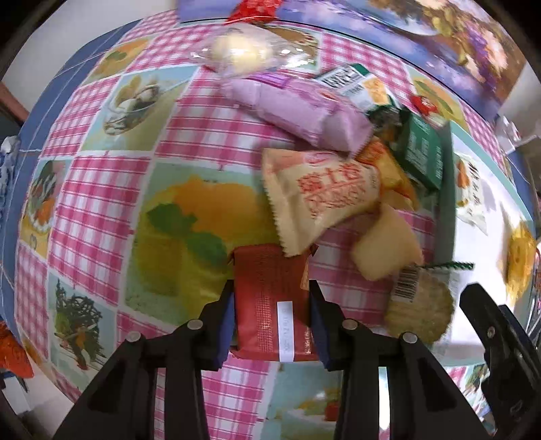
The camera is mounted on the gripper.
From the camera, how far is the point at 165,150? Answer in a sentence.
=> The point at 165,150 is at a depth of 144 mm.
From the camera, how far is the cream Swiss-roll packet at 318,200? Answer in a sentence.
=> The cream Swiss-roll packet at 318,200 is at a depth of 102 mm.
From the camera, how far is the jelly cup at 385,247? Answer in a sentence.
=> The jelly cup at 385,247 is at a depth of 103 mm.
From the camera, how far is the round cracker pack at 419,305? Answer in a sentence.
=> The round cracker pack at 419,305 is at a depth of 101 mm.
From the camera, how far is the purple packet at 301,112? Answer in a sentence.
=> The purple packet at 301,112 is at a depth of 108 mm.
